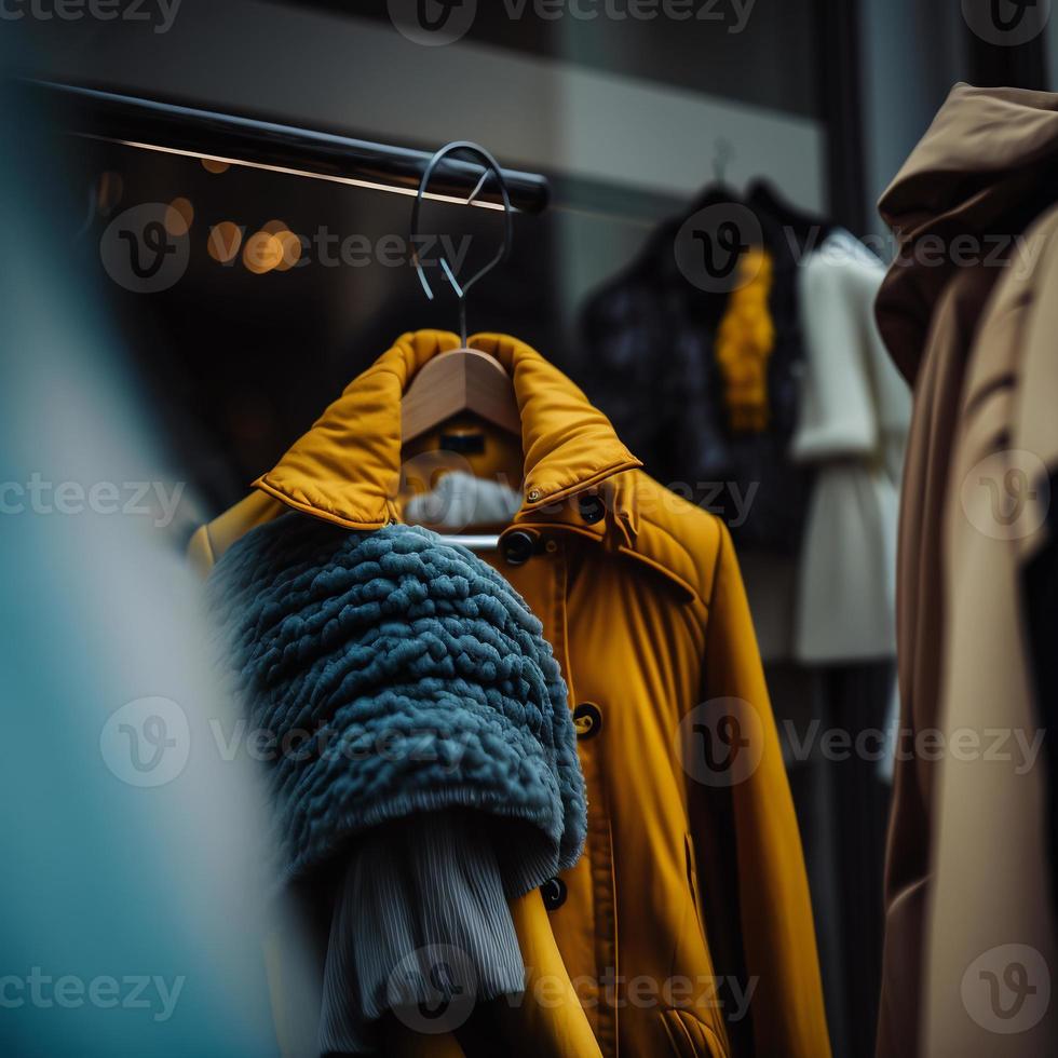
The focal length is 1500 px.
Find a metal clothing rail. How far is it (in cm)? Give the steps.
Pixel: (279, 146)
Edges: (28, 85), (546, 198)
Apparent span = sqrt((546 - 28)^2 + (198 - 85)^2) = 530 px
Real span: about 43.7 cm
Depth = focal length * real span / apparent span = 1500 * 43.7 / 530 = 123.7 cm
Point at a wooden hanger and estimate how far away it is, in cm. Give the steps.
Pixel: (461, 363)
Edges: (455, 415), (465, 140)
Apparent span = sqrt((465 - 455)^2 + (415 - 140)^2) = 275 px
Real span: about 23.5 cm
Depth = focal length * real span / apparent span = 1500 * 23.5 / 275 = 128.2 cm
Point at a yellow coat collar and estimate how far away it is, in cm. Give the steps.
Pixel: (374, 444)
Edges: (254, 483), (604, 418)
Apparent span = sqrt((604 - 254)^2 + (483 - 418)^2) = 356 px
Real span: about 28.2 cm
Depth = focal length * real span / apparent span = 1500 * 28.2 / 356 = 118.8 cm
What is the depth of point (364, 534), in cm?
112.7
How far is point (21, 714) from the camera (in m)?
1.042
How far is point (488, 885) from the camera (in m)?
1.050
